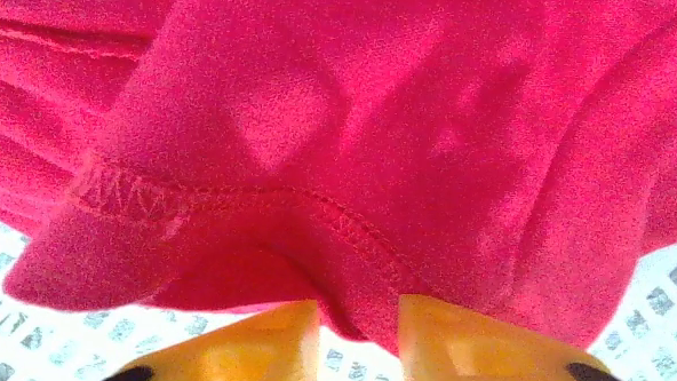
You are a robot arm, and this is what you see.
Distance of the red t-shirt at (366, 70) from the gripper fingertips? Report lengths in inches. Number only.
2.1
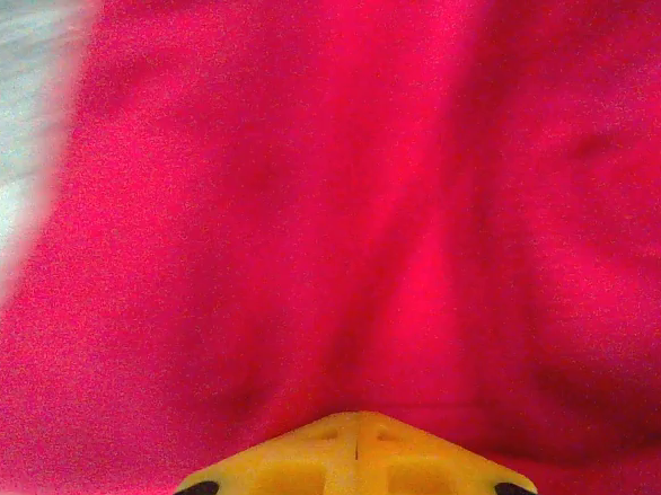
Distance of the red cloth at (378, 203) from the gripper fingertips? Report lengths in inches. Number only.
1.9
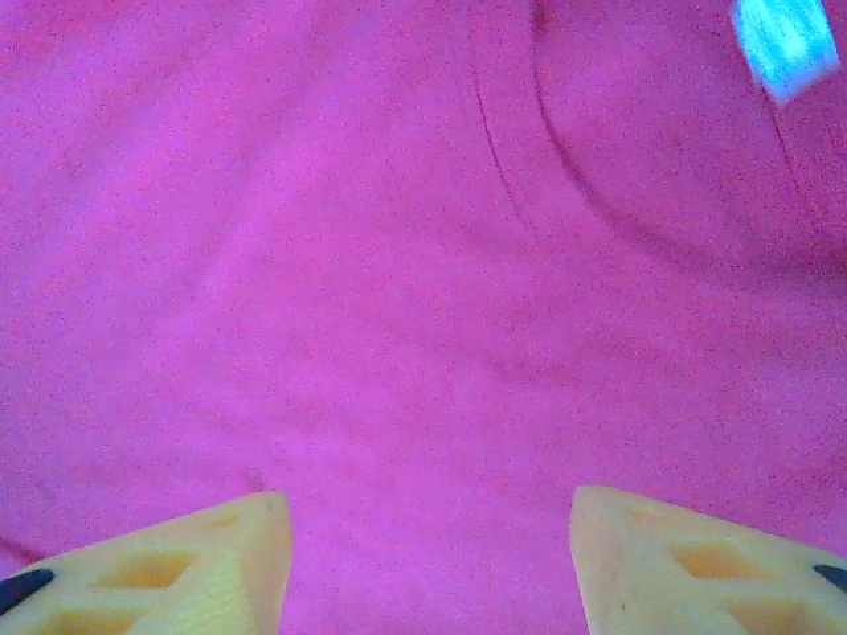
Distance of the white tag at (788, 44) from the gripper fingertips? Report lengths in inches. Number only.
6.1
